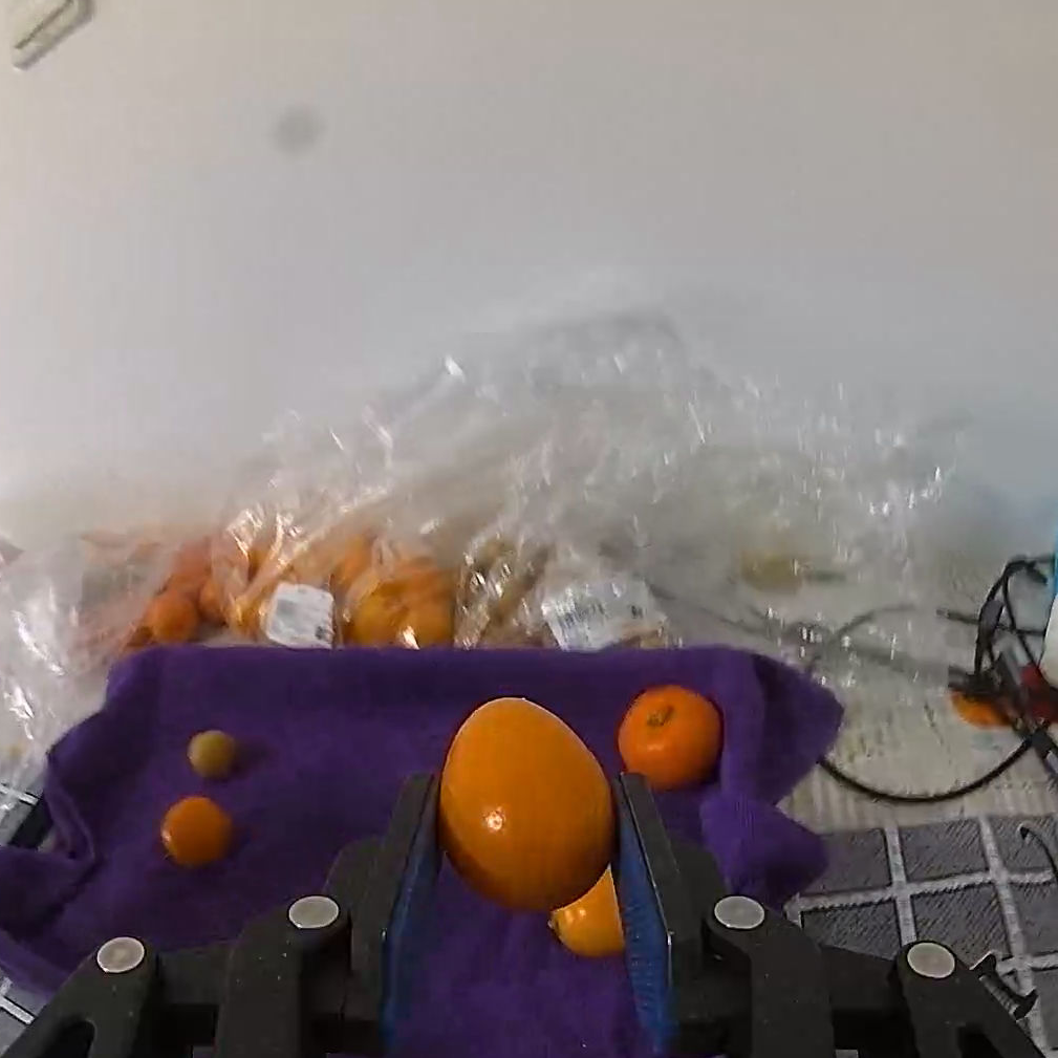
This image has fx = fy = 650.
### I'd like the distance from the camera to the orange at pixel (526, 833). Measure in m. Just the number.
0.097

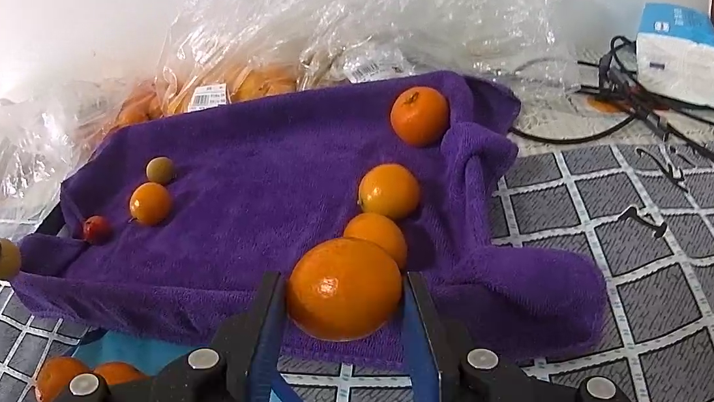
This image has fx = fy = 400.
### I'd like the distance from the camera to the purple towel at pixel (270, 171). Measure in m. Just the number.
0.302

